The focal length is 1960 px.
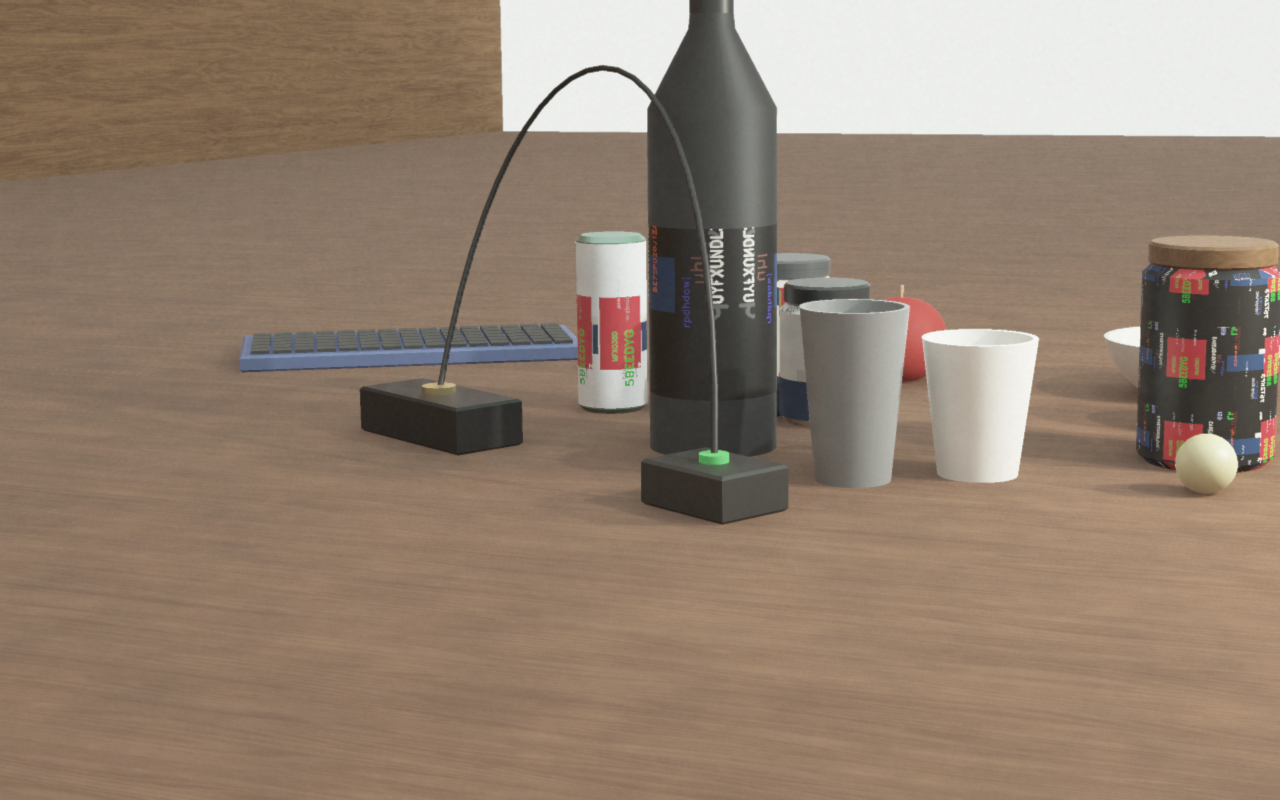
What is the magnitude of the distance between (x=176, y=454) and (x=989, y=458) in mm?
553

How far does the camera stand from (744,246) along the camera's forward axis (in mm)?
1299

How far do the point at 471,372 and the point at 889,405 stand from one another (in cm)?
54.7

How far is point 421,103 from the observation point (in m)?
5.923

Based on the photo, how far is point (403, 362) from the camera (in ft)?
5.625

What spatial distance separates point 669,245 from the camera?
1.306 m

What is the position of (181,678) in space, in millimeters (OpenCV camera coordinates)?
(-204, 124, 872)

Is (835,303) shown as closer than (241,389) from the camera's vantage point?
Yes

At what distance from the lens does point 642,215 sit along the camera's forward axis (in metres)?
3.207

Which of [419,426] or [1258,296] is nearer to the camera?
[1258,296]

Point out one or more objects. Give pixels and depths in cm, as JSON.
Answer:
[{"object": "cup", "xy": [853, 387], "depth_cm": 121.3}, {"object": "keyboard", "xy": [406, 347], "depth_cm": 172.2}]

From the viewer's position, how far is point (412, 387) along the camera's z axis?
4.648 feet

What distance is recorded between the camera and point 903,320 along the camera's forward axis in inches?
47.94

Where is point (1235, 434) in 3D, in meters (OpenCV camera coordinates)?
(0.380, 0.022, 1.251)

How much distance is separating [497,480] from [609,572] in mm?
239

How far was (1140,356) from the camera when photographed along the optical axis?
1.288 m

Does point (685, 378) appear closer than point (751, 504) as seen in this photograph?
No

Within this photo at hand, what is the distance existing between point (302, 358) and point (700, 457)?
625 mm
